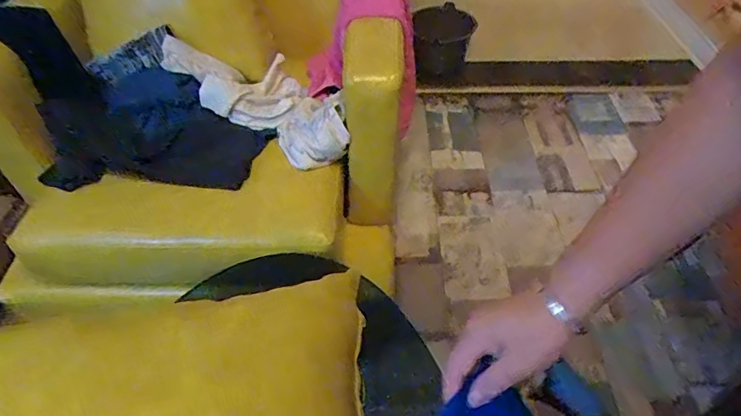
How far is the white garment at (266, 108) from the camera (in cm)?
93.1
